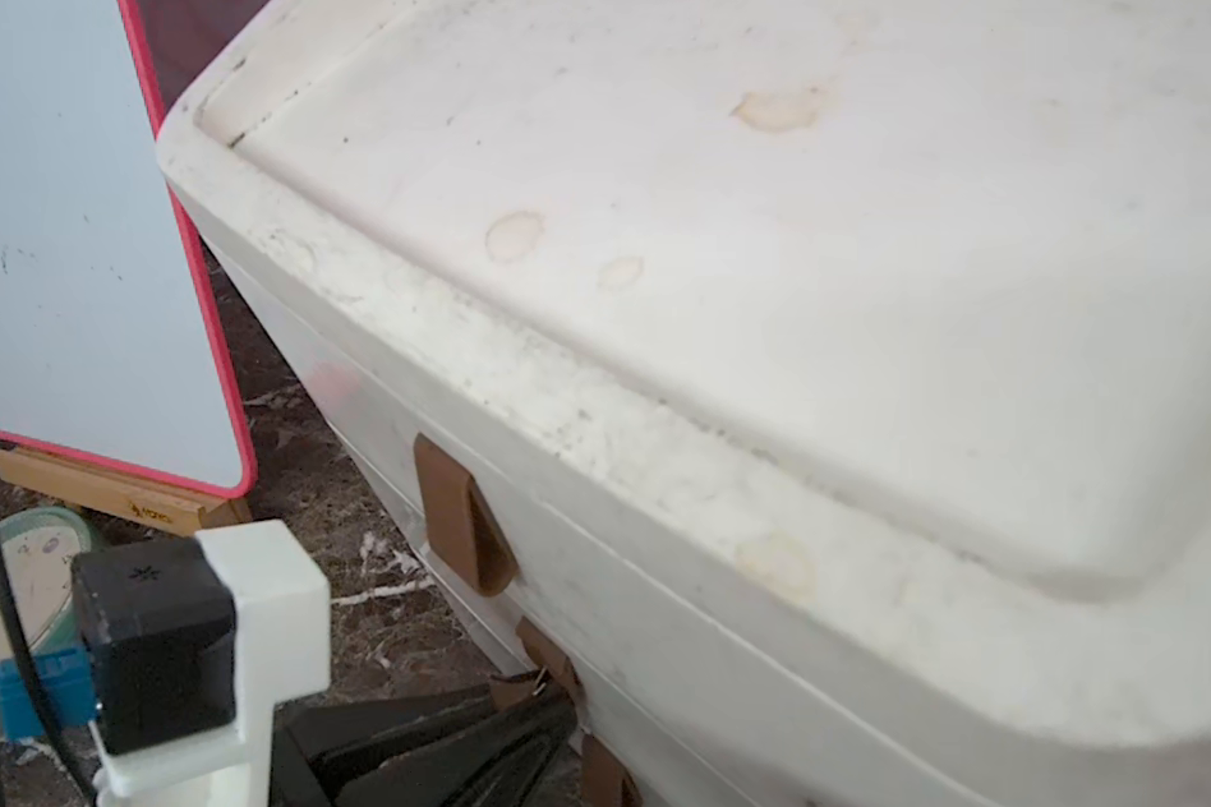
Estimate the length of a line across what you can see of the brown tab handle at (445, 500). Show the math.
Physical size: about 3.8 cm
Edge pixels: (415, 443), (495, 595)
Apparent size = sqrt((495 - 415)^2 + (595 - 443)^2) = 172 px
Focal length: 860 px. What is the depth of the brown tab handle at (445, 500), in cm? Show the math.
Depth = focal length * physical size / apparent size = 860 * 3.8 / 172 = 19.0 cm
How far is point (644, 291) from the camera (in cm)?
15.6
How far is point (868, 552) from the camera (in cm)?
10.3
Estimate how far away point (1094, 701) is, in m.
0.09
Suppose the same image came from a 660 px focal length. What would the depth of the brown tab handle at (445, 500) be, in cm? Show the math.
Depth = focal length * physical size / apparent size = 660 * 3.8 / 172 = 14.6 cm
